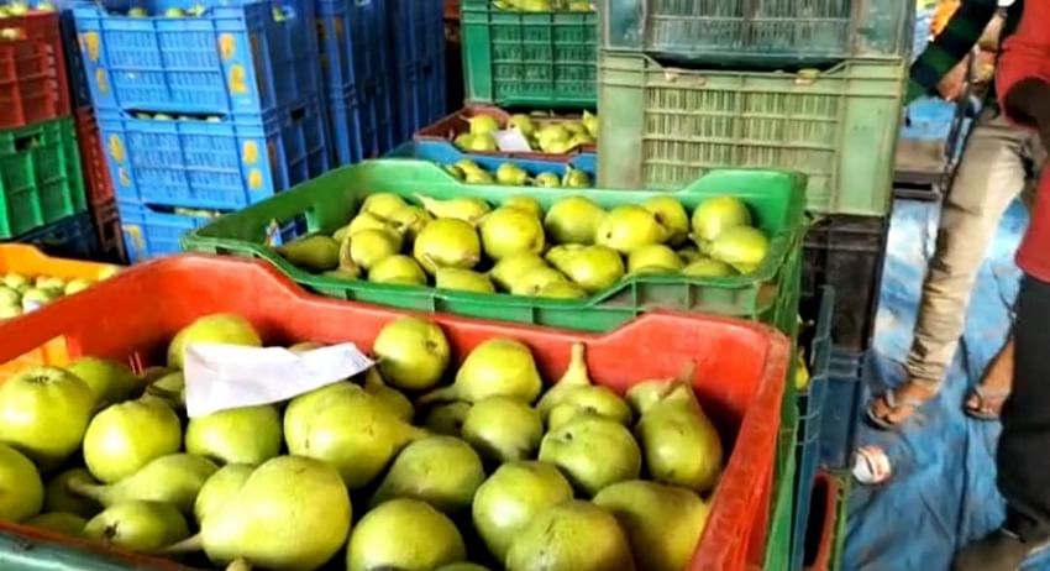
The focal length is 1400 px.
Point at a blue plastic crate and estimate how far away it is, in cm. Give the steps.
Pixel: (213, 156)
Endpoints: (106, 161), (326, 151)
Apparent size = sqrt((326 - 106)^2 + (161 - 151)^2) = 220 px
True size: about 39.7 cm
Depth = focal length * true size / apparent size = 1400 * 39.7 / 220 = 252.6 cm
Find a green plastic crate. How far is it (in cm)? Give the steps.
Pixel: (588, 313)
Endpoints: (188, 234), (796, 263)
Apparent size = sqrt((796 - 188)^2 + (263 - 234)^2) = 609 px
True size: about 63.3 cm
Depth = focal length * true size / apparent size = 1400 * 63.3 / 609 = 145.5 cm
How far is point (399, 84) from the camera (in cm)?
308.6
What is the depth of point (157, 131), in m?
2.508
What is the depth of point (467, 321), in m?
1.351
